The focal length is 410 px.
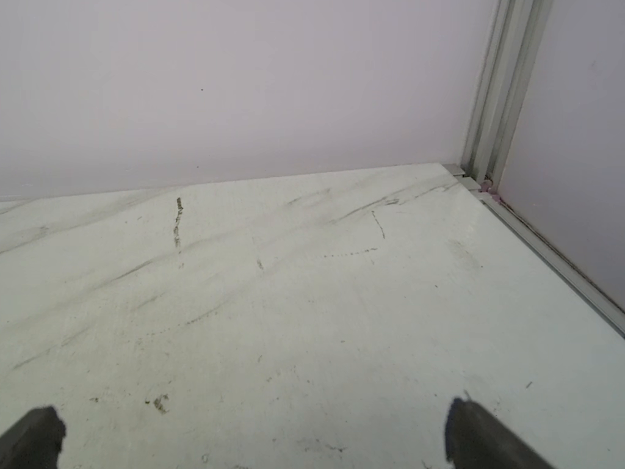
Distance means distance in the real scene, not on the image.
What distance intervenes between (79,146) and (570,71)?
1.575 ft

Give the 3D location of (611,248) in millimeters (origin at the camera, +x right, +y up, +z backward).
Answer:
(248, -8, -398)

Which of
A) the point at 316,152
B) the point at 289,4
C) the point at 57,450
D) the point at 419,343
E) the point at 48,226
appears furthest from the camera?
the point at 316,152

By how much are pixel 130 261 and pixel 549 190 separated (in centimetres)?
40.2

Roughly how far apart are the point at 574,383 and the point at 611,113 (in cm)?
22.2

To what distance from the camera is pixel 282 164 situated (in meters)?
0.474

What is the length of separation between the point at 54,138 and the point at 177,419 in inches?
12.35

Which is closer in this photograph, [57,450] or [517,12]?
[57,450]

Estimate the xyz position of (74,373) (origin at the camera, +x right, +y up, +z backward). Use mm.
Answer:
(-145, -78, -236)

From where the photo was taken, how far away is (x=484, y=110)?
49.6 centimetres

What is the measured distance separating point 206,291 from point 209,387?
75mm

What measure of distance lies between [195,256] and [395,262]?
16.1 centimetres

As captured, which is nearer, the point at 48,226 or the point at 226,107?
the point at 48,226

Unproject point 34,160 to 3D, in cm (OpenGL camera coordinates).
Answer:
(-29.6, 7.2, -39.0)

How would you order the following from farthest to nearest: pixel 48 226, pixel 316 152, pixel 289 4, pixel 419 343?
pixel 316 152 > pixel 289 4 > pixel 48 226 > pixel 419 343

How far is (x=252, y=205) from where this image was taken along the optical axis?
40.0cm

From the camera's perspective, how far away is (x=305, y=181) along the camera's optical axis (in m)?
0.449

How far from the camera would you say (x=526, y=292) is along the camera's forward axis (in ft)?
1.102

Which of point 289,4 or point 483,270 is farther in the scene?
point 289,4

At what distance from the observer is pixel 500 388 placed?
0.268m

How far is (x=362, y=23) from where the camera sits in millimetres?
419

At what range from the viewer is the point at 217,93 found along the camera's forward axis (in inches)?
16.25

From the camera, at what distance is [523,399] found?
0.867ft
